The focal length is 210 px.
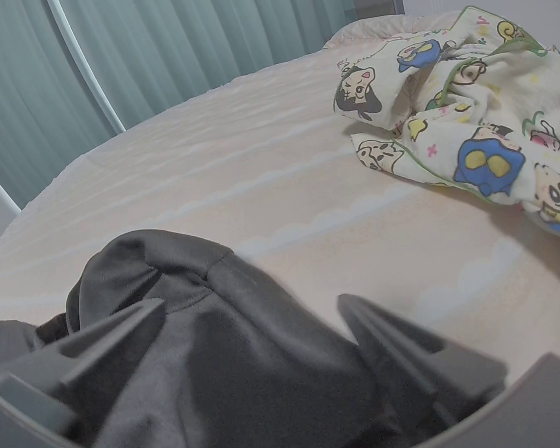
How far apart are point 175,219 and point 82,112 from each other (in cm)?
154.7

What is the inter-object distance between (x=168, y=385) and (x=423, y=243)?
151 millimetres

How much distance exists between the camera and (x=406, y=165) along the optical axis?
0.143 metres

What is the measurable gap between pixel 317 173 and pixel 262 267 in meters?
0.099

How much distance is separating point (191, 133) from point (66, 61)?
1376 millimetres

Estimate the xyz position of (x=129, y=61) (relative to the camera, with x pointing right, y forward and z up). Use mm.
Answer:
(-850, 820, 925)

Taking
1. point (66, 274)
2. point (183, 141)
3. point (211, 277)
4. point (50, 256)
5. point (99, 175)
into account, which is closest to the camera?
point (211, 277)

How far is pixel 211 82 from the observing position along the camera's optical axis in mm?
1054

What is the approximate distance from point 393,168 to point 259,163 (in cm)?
13.3

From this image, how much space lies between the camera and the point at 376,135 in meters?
0.187

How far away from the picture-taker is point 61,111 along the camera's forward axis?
0.844m

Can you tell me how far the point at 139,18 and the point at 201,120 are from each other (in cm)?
105.7

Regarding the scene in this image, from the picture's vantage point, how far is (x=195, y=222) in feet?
0.597

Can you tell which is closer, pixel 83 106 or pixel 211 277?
pixel 211 277

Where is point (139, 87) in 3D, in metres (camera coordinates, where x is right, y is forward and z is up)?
(-0.826, 0.942, 0.807)

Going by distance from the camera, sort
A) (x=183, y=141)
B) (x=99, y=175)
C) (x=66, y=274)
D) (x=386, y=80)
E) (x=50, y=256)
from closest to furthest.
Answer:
(x=386, y=80)
(x=66, y=274)
(x=50, y=256)
(x=183, y=141)
(x=99, y=175)

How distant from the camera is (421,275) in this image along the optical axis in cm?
10.5

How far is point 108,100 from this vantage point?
0.925 m

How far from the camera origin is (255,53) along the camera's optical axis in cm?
99.9

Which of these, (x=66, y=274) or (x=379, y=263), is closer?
(x=379, y=263)

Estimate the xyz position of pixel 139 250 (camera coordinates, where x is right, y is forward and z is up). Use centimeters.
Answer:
(-10.0, 13.6, -2.2)

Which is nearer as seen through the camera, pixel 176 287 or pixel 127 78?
pixel 176 287

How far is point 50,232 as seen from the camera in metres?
0.265
